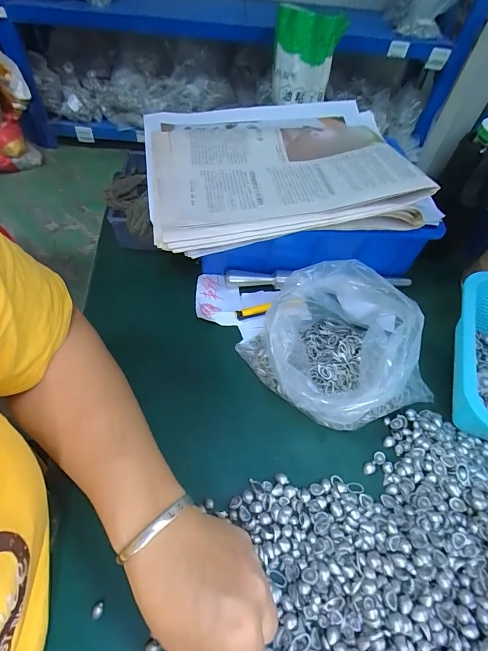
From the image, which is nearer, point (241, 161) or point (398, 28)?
point (241, 161)

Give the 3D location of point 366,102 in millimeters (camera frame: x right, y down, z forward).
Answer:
(551, -1002, 1594)

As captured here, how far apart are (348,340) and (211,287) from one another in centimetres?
17.4

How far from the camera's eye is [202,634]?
0.644 feet

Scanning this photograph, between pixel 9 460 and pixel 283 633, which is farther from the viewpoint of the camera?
pixel 283 633

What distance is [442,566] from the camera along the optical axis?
0.275 m

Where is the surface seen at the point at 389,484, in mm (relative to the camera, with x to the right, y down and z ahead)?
(133, 145, 325)

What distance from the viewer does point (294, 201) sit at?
36.5 centimetres

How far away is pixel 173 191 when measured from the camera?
400mm

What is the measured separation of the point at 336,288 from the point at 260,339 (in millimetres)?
98

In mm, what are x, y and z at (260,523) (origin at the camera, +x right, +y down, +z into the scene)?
(14, 165, 296)

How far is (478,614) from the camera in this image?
0.255m

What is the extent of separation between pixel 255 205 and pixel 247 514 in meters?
0.292

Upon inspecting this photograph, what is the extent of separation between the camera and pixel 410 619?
0.833 feet

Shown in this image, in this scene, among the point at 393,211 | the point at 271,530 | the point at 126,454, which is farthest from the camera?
the point at 393,211

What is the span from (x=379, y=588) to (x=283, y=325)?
0.701 feet

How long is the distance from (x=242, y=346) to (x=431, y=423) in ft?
0.669

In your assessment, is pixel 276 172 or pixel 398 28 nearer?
pixel 276 172

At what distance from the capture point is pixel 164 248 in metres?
0.352

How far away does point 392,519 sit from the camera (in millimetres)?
303

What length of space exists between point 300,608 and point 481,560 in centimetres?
14.4

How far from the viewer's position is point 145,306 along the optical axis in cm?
38.7

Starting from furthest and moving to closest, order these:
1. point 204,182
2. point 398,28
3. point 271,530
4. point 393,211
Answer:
point 398,28 > point 204,182 > point 393,211 > point 271,530
